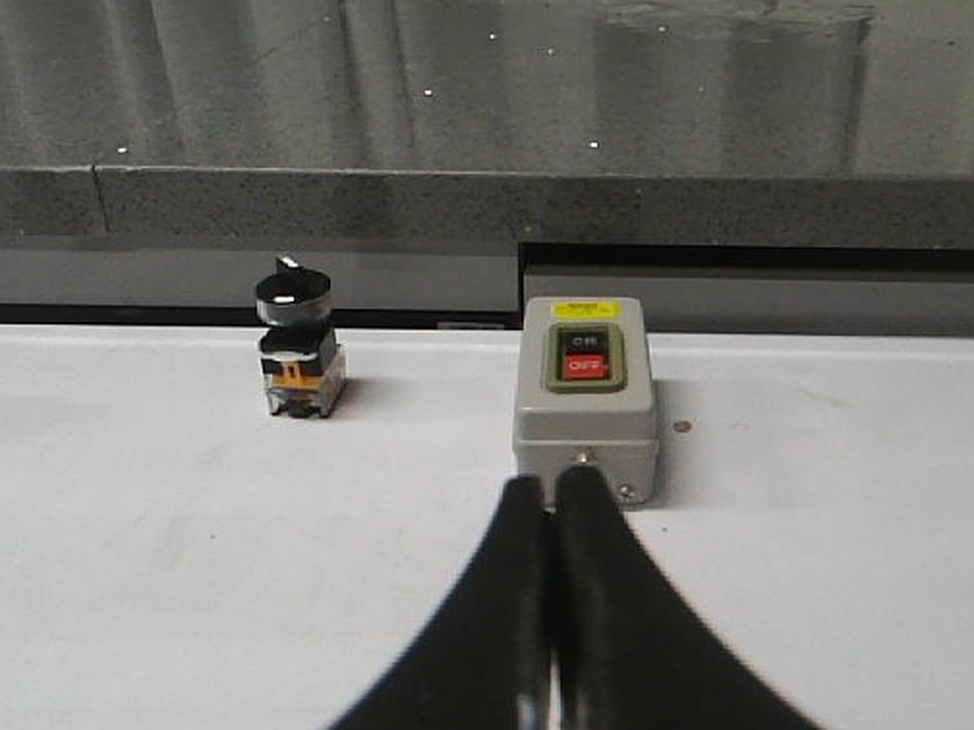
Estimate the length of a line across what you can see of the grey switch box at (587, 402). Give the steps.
Real size ~ 5.7 cm
Endpoints: (517, 400), (658, 404)
Size in the image = sqrt((658 - 517)**2 + (404 - 400)**2) = 141 px
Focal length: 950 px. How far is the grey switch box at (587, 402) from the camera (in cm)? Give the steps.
Depth = focal length * real size / size in the image = 950 * 5.7 / 141 = 38.4 cm
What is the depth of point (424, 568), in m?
0.37
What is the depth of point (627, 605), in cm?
8.2
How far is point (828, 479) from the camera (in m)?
0.41
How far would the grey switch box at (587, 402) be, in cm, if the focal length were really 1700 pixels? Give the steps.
Depth = focal length * real size / size in the image = 1700 * 5.7 / 141 = 68.7 cm
